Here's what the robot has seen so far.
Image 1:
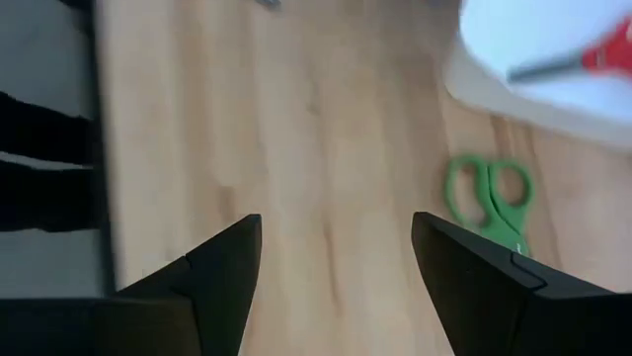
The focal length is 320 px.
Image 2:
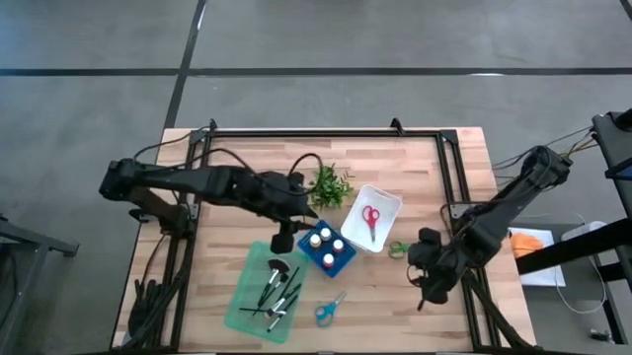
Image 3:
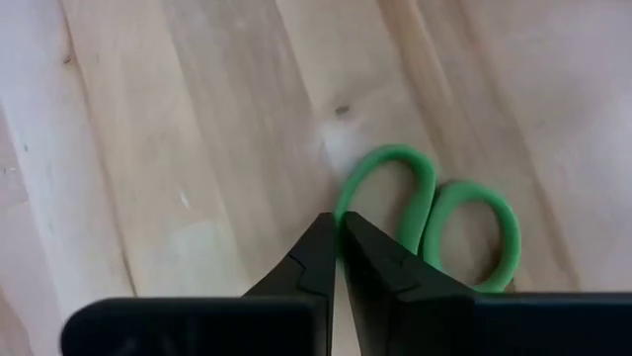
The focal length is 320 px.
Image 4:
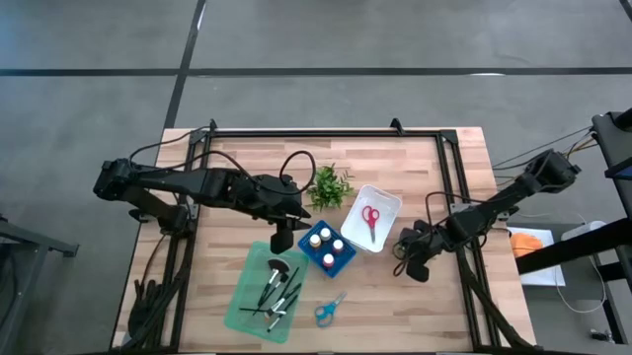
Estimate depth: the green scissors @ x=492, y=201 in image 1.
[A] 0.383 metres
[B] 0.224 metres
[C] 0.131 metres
B
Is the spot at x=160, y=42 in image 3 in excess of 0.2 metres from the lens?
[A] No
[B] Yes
A
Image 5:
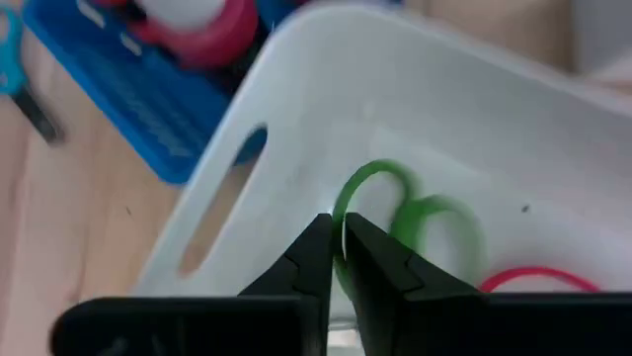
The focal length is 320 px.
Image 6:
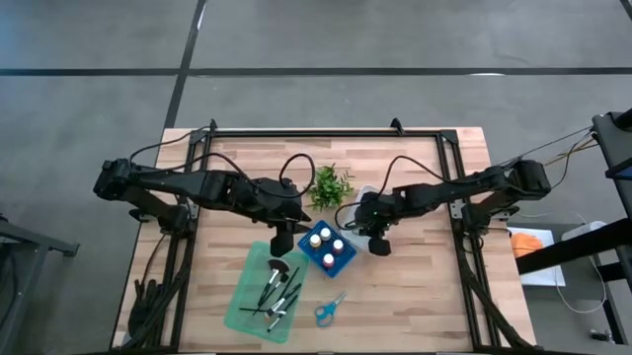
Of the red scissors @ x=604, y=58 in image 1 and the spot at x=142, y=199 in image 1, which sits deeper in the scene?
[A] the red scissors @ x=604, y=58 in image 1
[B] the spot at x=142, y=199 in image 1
B
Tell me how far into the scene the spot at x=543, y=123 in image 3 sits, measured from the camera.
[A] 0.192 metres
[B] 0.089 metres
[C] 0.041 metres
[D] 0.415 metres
B
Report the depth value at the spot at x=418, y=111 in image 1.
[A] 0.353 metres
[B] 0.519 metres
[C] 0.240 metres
C
